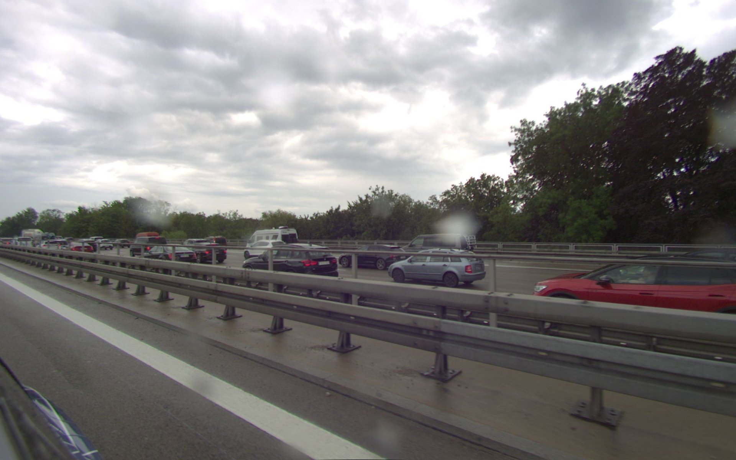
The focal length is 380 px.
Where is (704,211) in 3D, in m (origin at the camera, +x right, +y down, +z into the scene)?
(23.52, -1.16, 26.30)

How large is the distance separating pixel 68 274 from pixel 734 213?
4496 centimetres

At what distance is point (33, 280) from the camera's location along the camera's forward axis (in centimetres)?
1243

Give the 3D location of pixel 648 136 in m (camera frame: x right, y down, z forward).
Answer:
(21.82, -6.84, 29.18)

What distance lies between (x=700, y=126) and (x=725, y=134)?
442 cm

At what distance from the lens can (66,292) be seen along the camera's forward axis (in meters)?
9.57

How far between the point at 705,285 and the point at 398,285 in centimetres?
995

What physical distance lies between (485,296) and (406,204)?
4064 cm

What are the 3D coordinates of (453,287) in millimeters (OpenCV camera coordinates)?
(3435, 2166, 14436)

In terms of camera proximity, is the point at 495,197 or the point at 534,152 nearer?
the point at 534,152

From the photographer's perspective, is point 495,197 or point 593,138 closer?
point 593,138

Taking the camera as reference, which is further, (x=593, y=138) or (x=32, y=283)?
(x=593, y=138)

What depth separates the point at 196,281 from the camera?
44.8 feet

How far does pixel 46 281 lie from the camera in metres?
11.8

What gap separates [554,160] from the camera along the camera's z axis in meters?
42.7

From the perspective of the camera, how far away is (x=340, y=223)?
60032 mm

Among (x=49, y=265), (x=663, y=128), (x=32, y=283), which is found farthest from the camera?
(x=663, y=128)

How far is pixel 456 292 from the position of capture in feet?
43.9

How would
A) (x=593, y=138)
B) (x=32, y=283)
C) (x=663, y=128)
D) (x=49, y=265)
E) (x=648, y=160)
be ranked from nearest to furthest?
1. (x=32, y=283)
2. (x=49, y=265)
3. (x=663, y=128)
4. (x=648, y=160)
5. (x=593, y=138)

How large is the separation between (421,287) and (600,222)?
2419 cm

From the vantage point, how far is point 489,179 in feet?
251

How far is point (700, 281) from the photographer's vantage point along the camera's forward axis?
679 cm

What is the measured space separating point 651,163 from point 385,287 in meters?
28.6
